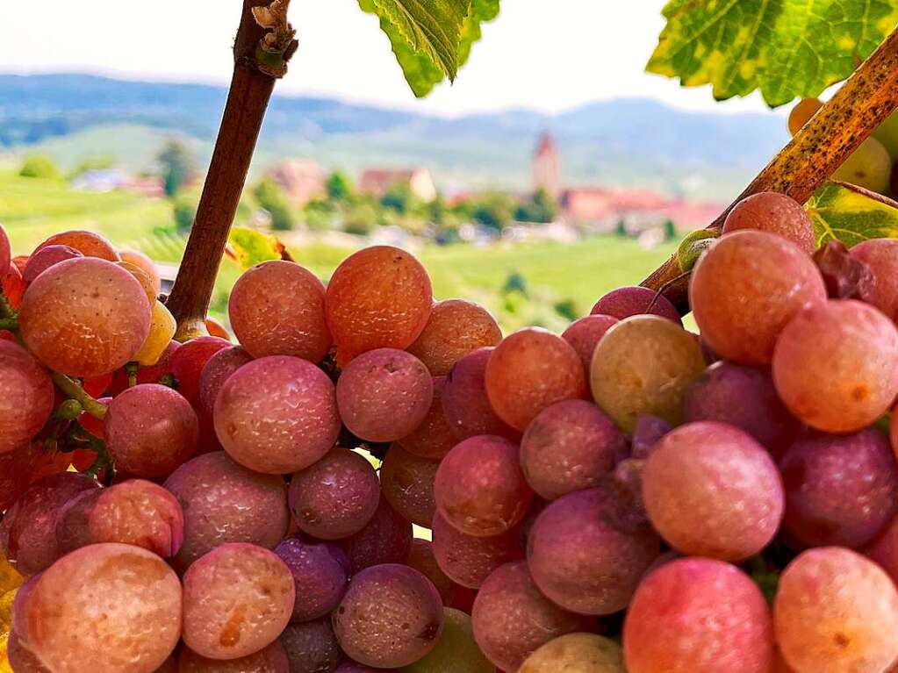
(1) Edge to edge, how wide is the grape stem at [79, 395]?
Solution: 0.002 metres
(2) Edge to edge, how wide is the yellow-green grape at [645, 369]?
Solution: 0.014 metres
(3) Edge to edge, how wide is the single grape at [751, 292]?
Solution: 0.015 metres
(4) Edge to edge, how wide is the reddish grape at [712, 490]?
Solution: 0.016 metres
